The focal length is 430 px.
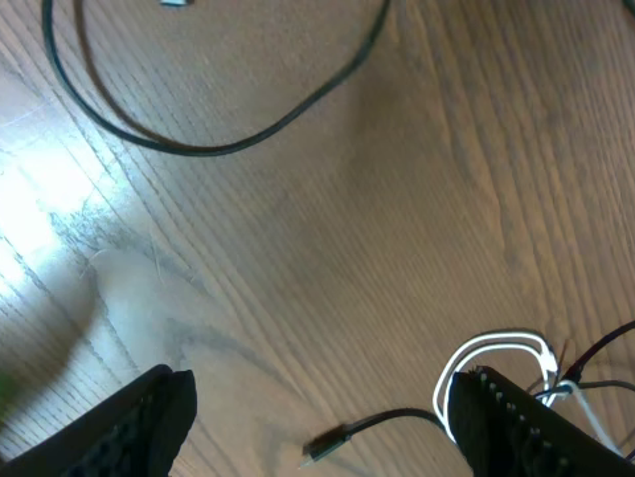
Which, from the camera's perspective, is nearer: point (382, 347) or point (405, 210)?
point (405, 210)

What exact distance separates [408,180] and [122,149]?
17.4 centimetres

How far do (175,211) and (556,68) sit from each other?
0.258 meters

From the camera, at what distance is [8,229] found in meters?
0.249

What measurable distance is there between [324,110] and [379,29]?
5.5 cm

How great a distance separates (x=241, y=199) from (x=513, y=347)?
243 millimetres

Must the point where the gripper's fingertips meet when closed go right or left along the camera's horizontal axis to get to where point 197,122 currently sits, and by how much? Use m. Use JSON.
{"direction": "left", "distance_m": 0.069}

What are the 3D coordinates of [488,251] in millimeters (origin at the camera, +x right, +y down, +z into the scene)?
(123, 9, 307)

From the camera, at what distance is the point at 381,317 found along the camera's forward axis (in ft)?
1.013

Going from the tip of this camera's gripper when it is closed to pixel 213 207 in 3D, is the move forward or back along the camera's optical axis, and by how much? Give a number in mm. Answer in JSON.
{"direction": "forward", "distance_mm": 169}

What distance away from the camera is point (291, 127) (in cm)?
25.7

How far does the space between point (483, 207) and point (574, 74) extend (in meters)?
0.103

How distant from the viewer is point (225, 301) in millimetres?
285

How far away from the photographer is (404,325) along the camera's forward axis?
31.4 centimetres

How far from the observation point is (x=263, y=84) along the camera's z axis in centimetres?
24.7

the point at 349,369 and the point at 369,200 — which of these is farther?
the point at 349,369

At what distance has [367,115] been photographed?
262 millimetres

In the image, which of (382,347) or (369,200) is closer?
(369,200)

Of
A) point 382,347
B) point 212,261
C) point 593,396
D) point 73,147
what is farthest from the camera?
point 593,396

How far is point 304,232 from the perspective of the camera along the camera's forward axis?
27.9 centimetres

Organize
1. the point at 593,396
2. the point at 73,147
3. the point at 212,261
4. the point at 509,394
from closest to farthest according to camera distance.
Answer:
the point at 509,394
the point at 73,147
the point at 212,261
the point at 593,396

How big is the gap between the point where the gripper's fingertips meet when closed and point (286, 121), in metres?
0.192

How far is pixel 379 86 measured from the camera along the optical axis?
258 mm

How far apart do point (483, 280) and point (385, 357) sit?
9.2 cm

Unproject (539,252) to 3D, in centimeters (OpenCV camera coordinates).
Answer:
(16.4, 1.0, 31.4)

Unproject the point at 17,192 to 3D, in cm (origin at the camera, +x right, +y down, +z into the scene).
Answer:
(-17.0, -2.6, 24.4)

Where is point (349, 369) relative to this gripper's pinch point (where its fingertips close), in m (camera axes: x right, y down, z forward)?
(0.023, 0.063, 0.223)
